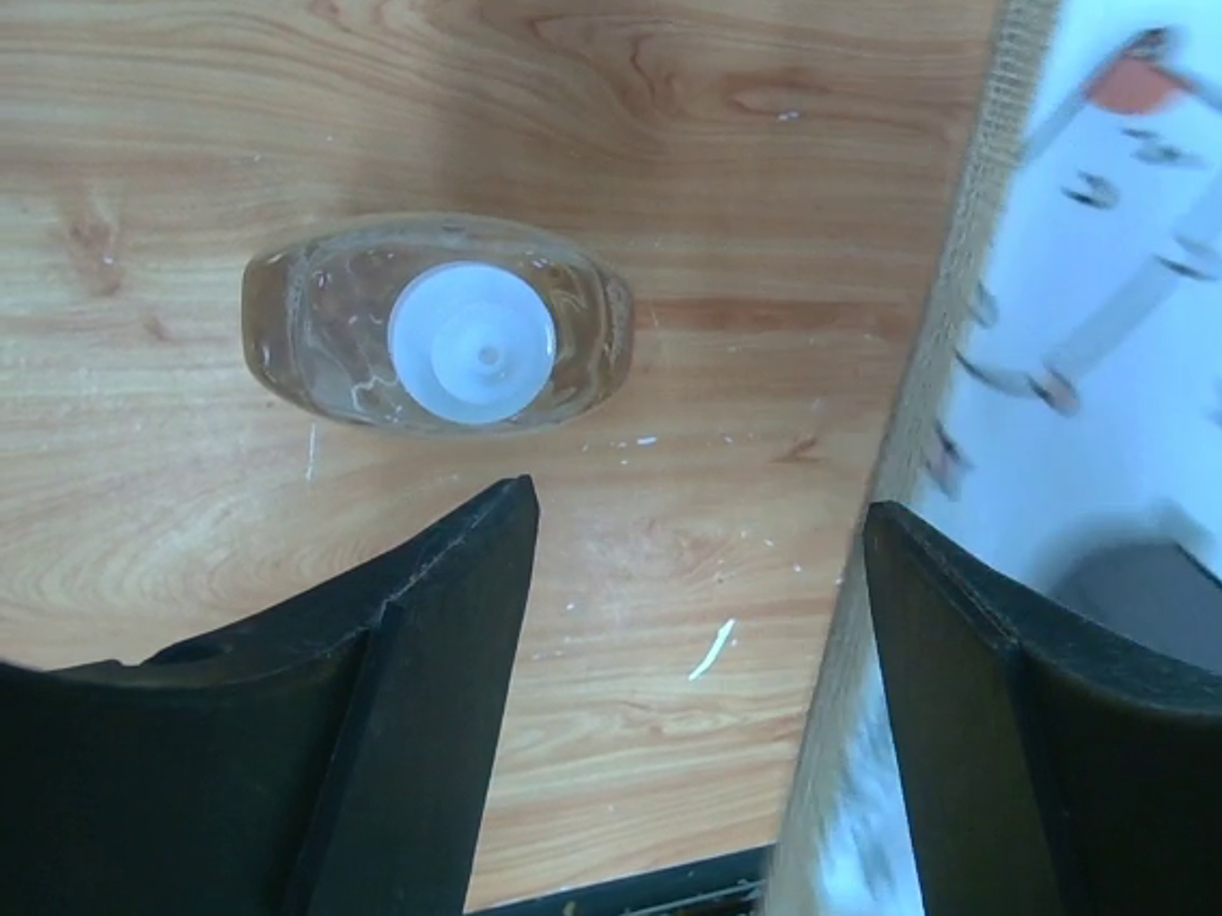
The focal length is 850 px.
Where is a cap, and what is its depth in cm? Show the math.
Position in the image: (470, 328)
Opposite edges: (389, 344), (554, 344)
Span in the image = 554 - 389 = 165 px
Actual span ~ 3.0 cm
Depth = focal length * actual span / span in the image = 850 * 3.0 / 165 = 15.5 cm
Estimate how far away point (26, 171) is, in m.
0.271
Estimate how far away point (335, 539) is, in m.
0.324
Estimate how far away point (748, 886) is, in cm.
43.0
